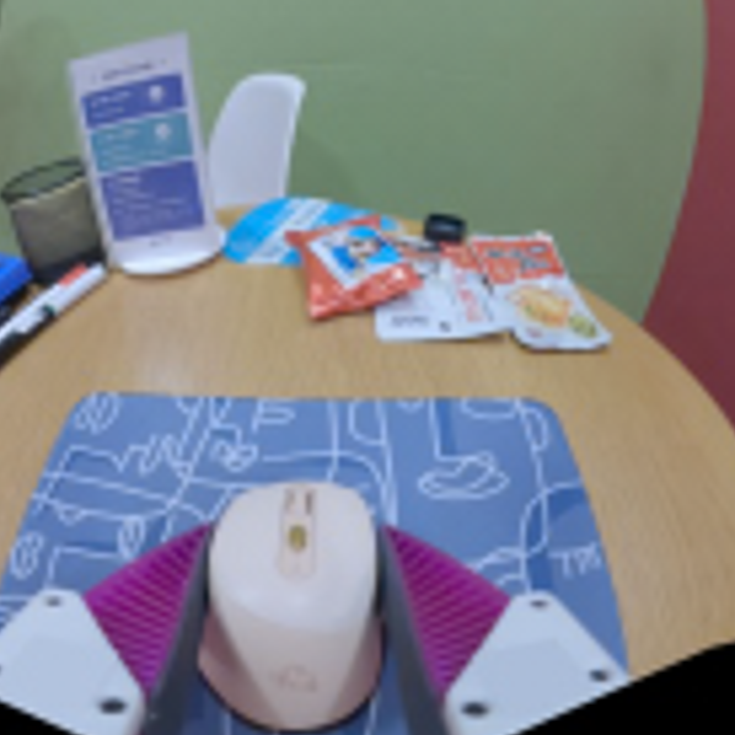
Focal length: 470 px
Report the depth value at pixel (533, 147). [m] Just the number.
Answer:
1.102
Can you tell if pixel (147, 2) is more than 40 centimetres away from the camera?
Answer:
yep
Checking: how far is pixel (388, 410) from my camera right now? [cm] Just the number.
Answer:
27.1
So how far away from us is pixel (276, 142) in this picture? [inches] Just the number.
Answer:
27.2
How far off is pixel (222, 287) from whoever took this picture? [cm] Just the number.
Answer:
36.4
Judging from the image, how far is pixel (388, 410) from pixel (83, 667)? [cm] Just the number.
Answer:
21.9
